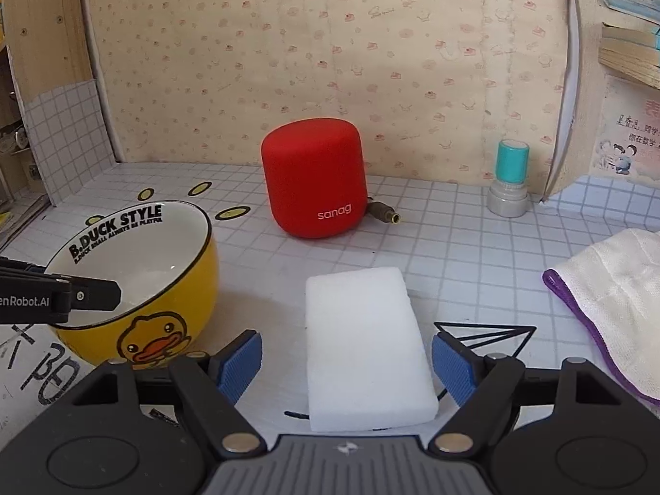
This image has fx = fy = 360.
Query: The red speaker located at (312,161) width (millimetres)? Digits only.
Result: 75
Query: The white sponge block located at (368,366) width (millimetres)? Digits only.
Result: 59
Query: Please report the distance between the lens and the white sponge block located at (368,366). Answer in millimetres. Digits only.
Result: 171
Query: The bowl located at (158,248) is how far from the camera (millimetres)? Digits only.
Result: 222
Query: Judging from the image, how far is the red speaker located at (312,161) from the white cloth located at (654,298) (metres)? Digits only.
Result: 0.262
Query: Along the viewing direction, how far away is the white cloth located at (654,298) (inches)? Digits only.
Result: 7.2
